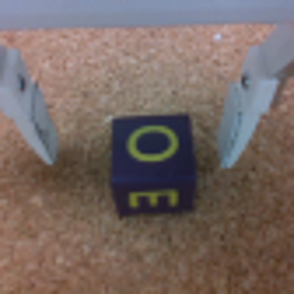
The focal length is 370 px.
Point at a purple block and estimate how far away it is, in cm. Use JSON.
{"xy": [155, 166], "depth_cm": 14.6}
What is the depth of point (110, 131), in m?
0.201
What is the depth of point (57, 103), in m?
0.214
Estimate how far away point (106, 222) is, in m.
0.172
